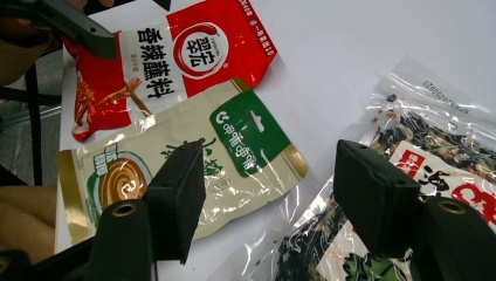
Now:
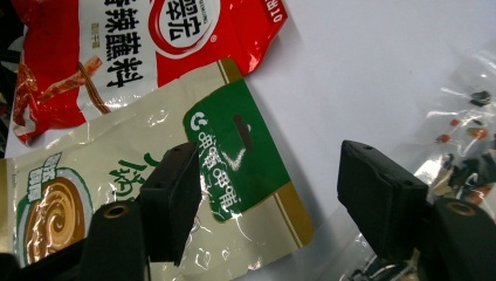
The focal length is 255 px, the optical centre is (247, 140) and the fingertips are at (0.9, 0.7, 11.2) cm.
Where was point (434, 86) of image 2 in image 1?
[368, 93]
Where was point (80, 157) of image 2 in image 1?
[135, 144]
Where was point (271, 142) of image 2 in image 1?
[276, 124]
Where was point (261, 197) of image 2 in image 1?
[271, 158]
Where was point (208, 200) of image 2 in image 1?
[234, 166]
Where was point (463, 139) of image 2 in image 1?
[385, 119]
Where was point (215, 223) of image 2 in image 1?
[241, 179]
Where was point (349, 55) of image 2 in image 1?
[317, 76]
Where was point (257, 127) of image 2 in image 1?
[266, 117]
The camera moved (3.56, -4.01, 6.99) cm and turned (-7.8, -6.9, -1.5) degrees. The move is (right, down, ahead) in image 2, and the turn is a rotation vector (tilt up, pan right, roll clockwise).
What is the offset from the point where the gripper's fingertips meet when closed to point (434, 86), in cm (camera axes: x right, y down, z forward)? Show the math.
Match in image 1: (368, 93)
Lens distortion: small
Corrected for the turn = (368, 93) rotated by (7.8, 6.9, 1.5) degrees = (415, 55)
Disparity in y = 55 - 86 = -31 px
Pixels from centre = 55 - 140 = -85 px
Depth = (focal length * move down - pixels from centre * move ahead) / disparity = (255 * (-4.01) - (-85) * 6.99) / (-31) = (-1022.55 - (-594.15)) / (-31) = -428.4 / (-31) = 13.8 cm
Right of the camera ≈ 10.3 cm
Down from the camera ≈ -3.0 cm
Offset = (right, down, depth) - fingertips = (10.3, -3.0, 13.8) - (0.9, 0.7, 11.2) = (9.4, -3.7, 2.6) cm
Would the fingertips close on that exact spot? no
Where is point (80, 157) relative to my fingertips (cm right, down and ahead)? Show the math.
Match in image 1: (135, 144)
Lens distortion: small
Corrected for the turn = (135, 144) rotated by (7.8, 6.9, 1.5) degrees = (170, 107)
Disparity in x = 170 - 80 = 90 px
Pixels from centre = 170 - 247 = -77 px
Depth = (focal length * move right - pixels from centre * move ahead) / disparity = (255 * 3.56 - (-77) * 6.99) / 90 = (907.8 - (-538.23)) / 90 = 1446.03 / 90 = 16.1 cm
Right of the camera ≈ -10.7 cm
Down from the camera ≈ 1.1 cm
Offset = (right, down, depth) - fingertips = (-10.7, 1.1, 16.1) - (0.9, 0.7, 11.2) = (-11.6, 0.4, 4.9) cm
Would the fingertips close on that exact spot? no
